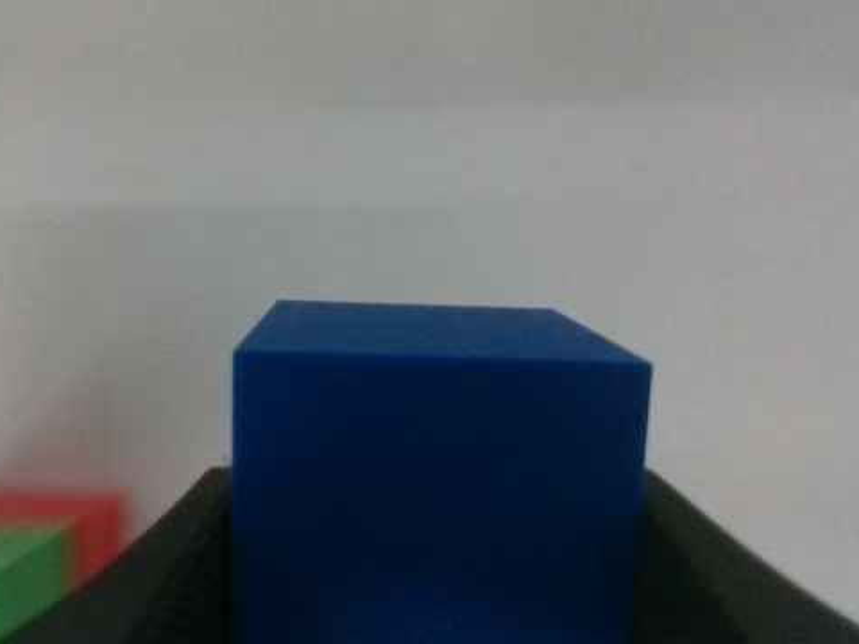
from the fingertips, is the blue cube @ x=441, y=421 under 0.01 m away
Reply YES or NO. NO
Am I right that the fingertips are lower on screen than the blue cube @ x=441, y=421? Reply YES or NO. YES
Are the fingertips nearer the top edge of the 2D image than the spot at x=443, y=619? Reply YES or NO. YES
